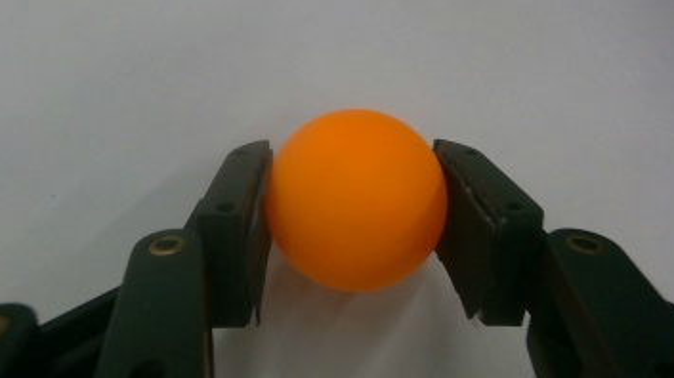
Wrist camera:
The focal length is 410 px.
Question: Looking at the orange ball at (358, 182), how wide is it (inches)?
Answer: Close to 1.4 in.

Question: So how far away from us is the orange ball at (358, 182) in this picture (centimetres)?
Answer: That's 6.7 cm.

